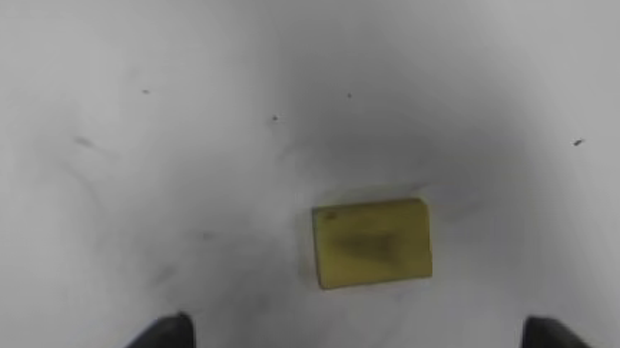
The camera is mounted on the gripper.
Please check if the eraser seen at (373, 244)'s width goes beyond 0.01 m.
yes
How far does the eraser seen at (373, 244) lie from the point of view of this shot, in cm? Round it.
about 19 cm
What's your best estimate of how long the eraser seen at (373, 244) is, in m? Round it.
about 0.03 m
